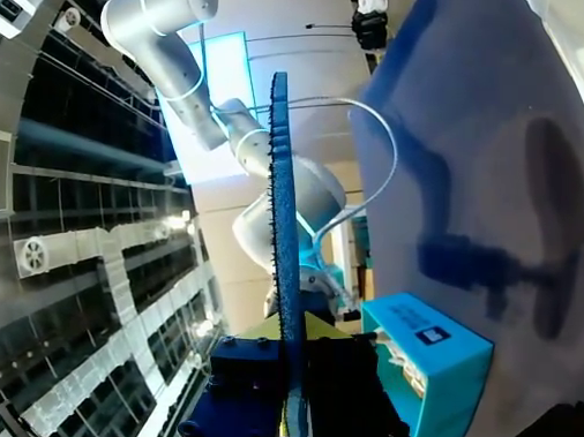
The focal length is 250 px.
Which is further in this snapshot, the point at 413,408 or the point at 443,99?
the point at 413,408

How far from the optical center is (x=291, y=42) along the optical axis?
1.855 m

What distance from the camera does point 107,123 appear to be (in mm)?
3946

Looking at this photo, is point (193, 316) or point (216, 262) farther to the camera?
point (193, 316)

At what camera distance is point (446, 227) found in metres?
0.414

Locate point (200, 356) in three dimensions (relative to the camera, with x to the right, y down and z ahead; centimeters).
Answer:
(-259.9, 389.9, 574.3)

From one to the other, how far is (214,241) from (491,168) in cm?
226.6

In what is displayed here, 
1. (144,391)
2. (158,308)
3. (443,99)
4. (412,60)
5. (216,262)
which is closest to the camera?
(443,99)

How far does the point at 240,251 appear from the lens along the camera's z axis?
7.537 feet

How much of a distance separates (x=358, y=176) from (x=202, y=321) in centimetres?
635.5

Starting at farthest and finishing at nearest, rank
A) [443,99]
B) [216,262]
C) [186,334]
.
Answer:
[186,334], [216,262], [443,99]

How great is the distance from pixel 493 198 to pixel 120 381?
18.828 ft

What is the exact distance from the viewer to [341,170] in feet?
6.900

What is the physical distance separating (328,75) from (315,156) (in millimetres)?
785

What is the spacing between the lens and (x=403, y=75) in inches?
17.92

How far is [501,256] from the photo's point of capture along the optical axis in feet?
0.853

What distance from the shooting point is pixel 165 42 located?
0.282 meters

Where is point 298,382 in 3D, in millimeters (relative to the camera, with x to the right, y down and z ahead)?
(2, 62, 77)

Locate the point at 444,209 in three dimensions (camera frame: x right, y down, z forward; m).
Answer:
(0.299, -0.019, 0.411)

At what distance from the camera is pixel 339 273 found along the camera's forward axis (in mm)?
1787

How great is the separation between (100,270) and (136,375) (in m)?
2.329

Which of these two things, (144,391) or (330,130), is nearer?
(330,130)

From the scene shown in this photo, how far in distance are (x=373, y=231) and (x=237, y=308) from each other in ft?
6.723
